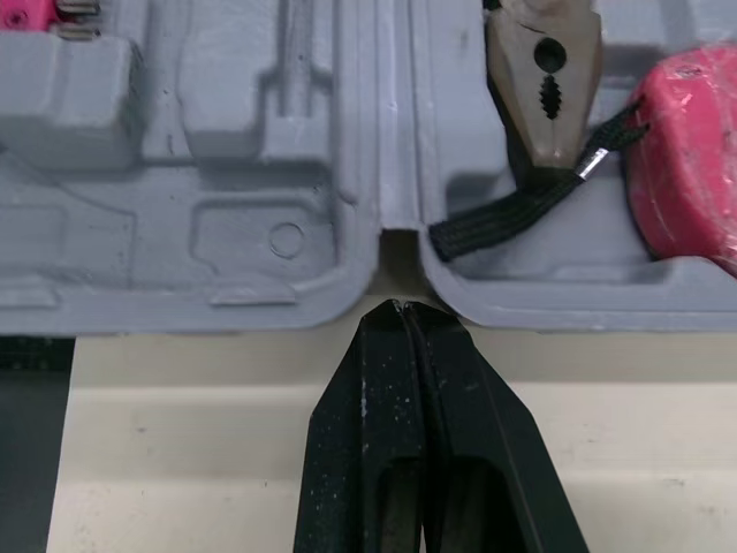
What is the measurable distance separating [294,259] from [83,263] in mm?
44

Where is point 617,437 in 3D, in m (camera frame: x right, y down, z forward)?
(0.057, 0.036, 0.101)

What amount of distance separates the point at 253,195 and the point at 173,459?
0.06 meters

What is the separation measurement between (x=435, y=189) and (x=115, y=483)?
3.55 inches

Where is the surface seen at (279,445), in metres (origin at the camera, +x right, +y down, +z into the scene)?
(-0.020, 0.036, 0.098)

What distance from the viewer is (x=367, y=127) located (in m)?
0.09

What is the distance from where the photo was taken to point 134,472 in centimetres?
9.5

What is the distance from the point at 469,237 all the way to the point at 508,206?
1.3 centimetres

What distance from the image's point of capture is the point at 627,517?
0.10 metres

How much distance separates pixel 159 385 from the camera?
0.326 feet

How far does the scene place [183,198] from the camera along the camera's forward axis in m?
0.10

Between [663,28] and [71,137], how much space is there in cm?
13.5

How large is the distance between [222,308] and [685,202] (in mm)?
92

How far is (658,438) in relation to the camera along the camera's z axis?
0.10m

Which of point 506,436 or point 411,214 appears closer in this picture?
point 506,436

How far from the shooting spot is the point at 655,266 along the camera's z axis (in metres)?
0.09

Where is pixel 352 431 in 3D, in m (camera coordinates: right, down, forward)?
(-0.002, 0.021, 0.062)

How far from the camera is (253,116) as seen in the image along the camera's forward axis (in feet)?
0.31

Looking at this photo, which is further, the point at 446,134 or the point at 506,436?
the point at 446,134

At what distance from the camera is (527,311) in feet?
0.27
